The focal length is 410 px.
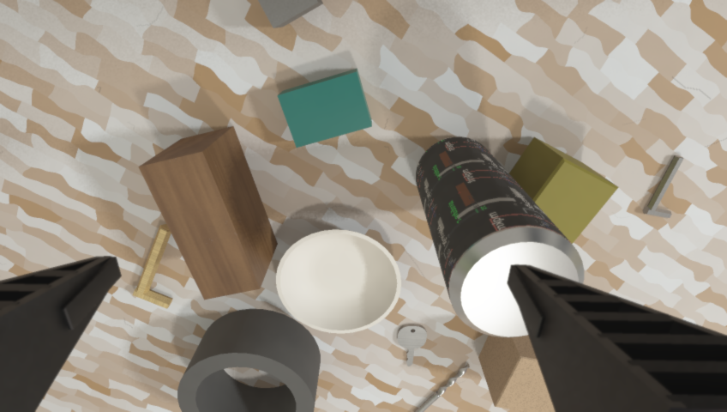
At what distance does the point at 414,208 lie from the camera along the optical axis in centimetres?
29.2

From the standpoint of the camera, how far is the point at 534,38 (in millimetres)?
244

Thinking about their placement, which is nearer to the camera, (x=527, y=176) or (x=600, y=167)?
(x=527, y=176)

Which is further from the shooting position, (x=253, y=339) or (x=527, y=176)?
(x=253, y=339)

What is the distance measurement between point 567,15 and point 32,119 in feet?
1.124

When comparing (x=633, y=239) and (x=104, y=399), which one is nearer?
(x=633, y=239)

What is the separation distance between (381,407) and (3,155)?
1.169 feet

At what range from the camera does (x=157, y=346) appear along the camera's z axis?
34.9cm

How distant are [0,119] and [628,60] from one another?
402 millimetres

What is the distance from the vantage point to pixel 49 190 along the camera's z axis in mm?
289

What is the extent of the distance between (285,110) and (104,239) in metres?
0.178

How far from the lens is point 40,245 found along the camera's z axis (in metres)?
0.308

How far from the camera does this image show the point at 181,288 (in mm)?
324

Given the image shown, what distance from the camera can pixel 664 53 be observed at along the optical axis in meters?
0.248

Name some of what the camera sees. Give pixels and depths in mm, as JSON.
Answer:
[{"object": "bowl", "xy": [338, 281], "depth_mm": 315}, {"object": "block", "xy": [326, 108], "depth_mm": 245}, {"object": "hex key", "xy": [152, 269], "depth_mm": 307}, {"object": "can", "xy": [486, 233], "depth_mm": 155}]

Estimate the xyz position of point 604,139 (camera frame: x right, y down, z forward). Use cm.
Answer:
(16.0, -4.4, 27.0)

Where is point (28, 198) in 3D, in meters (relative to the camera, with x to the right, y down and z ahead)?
(-0.239, -0.005, 0.292)

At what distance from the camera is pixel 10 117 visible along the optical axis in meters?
0.267
